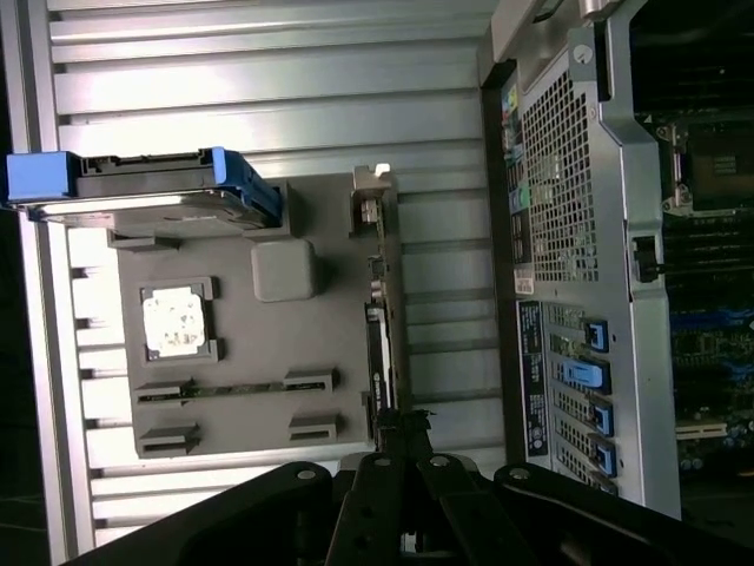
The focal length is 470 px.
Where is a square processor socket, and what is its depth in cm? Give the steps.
Position in the image: (177, 307)
Endpoints: (175, 280), (182, 363)
Size in pixels = √((182 − 175)² + (363 − 280)²) = 83 px
Physical size ≈ 6.1 cm
Depth = focal length × physical size / size in pixels = 470 × 6.1 / 83 = 34.5 cm
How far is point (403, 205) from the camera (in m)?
0.364
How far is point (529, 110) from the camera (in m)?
0.294
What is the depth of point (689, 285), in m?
0.348
